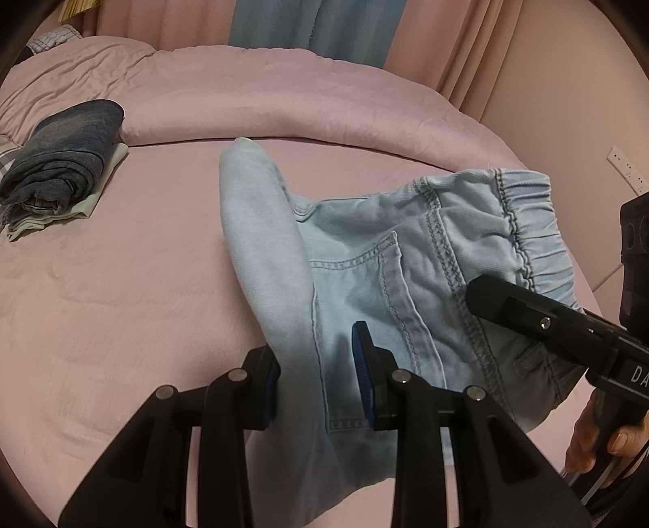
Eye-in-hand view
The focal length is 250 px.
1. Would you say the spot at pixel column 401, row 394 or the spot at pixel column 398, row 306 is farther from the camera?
The spot at pixel column 398, row 306 is farther.
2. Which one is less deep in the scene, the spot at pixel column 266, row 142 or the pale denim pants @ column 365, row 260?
It's the pale denim pants @ column 365, row 260.
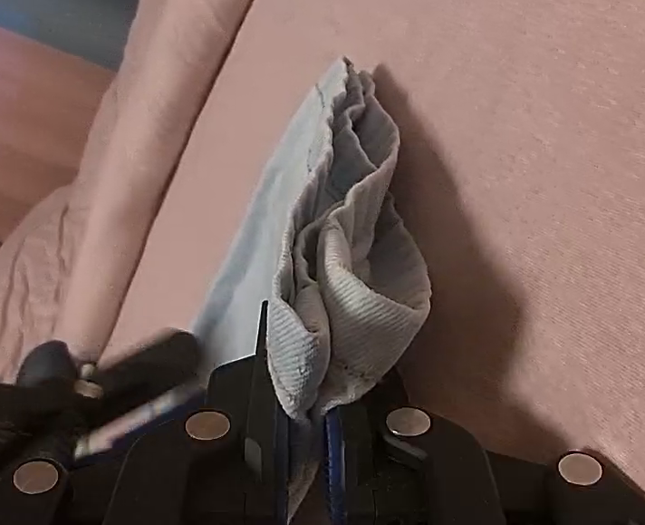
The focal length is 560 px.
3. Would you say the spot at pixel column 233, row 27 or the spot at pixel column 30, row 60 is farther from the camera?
The spot at pixel column 30, row 60 is farther.
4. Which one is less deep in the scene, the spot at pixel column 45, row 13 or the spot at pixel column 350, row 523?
It's the spot at pixel column 350, row 523.
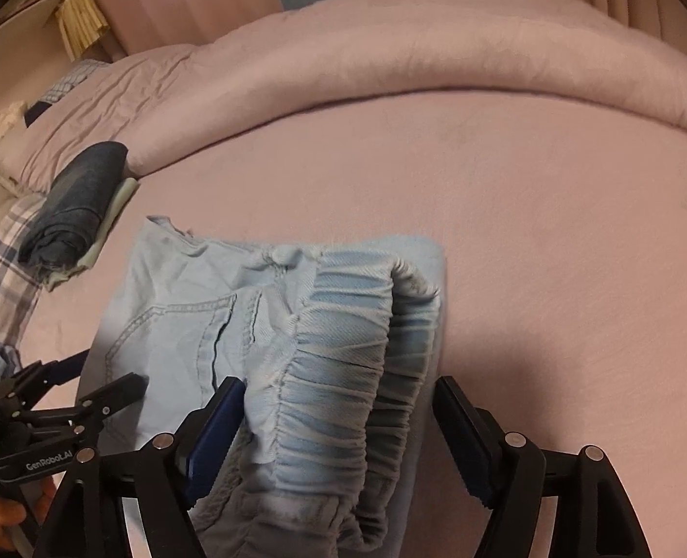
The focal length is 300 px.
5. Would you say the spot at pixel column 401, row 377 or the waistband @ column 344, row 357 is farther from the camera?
The spot at pixel column 401, row 377 is farther.
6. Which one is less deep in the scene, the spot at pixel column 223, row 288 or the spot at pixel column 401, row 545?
It's the spot at pixel column 401, row 545.
